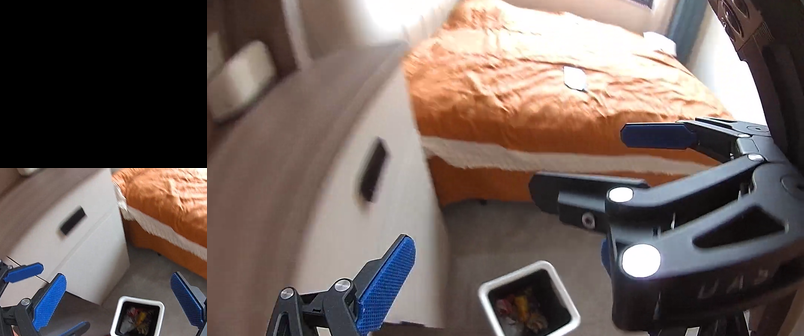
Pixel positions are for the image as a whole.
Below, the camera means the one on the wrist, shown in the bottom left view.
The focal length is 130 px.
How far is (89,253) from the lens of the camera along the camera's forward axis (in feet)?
1.376

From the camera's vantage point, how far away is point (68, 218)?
0.932 feet

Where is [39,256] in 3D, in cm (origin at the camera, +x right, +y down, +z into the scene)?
(-14.6, 1.4, 27.0)

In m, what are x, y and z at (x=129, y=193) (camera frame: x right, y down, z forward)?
(0.124, -0.290, 0.582)

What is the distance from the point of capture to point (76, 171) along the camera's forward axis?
0.249 m

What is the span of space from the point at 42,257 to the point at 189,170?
91.2 cm

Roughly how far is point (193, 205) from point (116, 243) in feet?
1.306

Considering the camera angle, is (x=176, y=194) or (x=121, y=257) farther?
(x=121, y=257)

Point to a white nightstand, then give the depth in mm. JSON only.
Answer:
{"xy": [68, 218], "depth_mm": 285}

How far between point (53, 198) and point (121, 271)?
2.111ft

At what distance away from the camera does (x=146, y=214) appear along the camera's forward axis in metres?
0.562

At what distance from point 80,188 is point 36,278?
0.242 metres

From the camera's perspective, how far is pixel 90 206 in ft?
1.045

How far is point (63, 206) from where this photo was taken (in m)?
0.255

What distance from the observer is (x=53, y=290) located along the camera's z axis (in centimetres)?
9.3

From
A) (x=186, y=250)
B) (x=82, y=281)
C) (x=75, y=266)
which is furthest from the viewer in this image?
(x=186, y=250)

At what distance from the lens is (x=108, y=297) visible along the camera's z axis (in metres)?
0.870

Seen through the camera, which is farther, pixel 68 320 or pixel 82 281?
pixel 68 320
